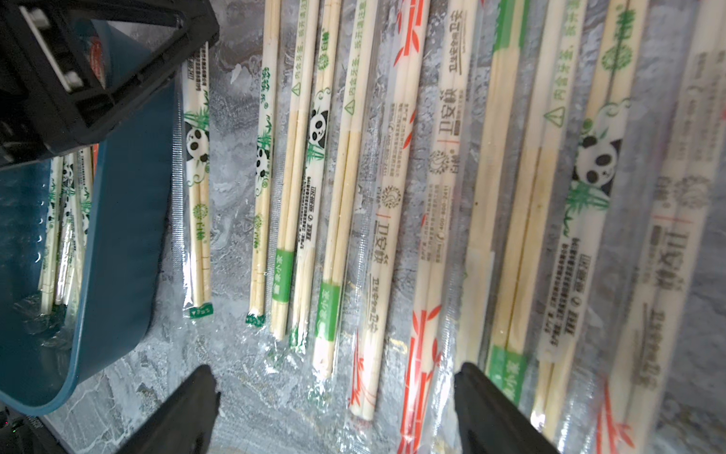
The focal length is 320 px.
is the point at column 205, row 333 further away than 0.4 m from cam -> No.
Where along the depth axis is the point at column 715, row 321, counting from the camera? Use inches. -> 4.4 in.
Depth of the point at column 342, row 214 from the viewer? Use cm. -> 16.3 cm.
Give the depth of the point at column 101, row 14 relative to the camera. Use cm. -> 11.2 cm.
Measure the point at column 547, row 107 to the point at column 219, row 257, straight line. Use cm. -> 19.7 cm.
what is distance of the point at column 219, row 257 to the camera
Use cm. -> 21.0 cm.
